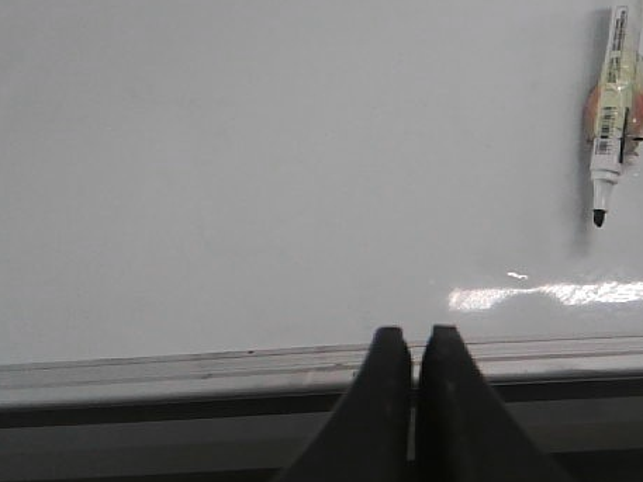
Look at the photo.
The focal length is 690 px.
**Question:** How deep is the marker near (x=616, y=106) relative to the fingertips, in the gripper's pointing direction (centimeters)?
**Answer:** 22.6 cm ahead.

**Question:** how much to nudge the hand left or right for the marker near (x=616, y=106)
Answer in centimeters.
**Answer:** It's 10.0 cm to the right.

